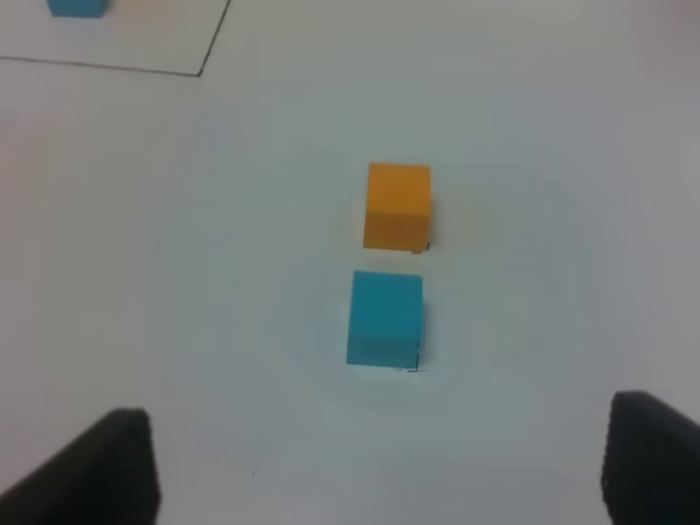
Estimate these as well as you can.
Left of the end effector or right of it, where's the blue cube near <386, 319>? right
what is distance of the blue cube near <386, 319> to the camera around 36.7 centimetres
